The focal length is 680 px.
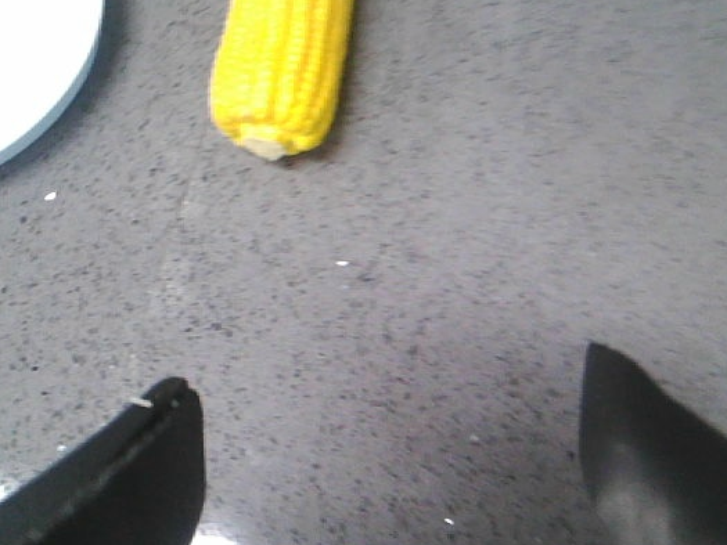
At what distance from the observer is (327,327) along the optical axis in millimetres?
279

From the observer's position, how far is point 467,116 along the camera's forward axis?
31.0 cm

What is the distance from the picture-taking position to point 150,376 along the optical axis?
0.891ft

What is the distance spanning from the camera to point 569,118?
0.311m

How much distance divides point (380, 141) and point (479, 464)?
5.64 inches

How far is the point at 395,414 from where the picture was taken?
0.269 metres

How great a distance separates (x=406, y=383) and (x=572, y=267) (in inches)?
3.42

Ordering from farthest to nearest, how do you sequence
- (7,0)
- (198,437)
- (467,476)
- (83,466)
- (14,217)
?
1. (7,0)
2. (14,217)
3. (467,476)
4. (198,437)
5. (83,466)

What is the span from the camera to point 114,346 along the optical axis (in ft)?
0.902

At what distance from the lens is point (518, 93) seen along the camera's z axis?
314 millimetres

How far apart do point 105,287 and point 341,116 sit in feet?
0.409

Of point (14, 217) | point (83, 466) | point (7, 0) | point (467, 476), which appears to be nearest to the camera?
point (83, 466)

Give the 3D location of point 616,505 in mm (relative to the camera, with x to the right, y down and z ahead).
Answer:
(38, 35, 105)

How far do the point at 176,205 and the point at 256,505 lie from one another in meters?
0.126

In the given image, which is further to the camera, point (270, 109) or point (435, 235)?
point (435, 235)

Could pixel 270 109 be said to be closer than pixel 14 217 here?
Yes

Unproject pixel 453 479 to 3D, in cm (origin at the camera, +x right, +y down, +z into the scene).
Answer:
(3.4, 7.8, 26.2)

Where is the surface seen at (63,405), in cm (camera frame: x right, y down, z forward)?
(-11.4, 5.0, 26.8)

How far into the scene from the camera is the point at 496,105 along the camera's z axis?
31.2 cm

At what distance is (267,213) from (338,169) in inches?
1.46

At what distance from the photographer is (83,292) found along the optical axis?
0.281 m

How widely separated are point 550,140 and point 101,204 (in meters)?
0.199
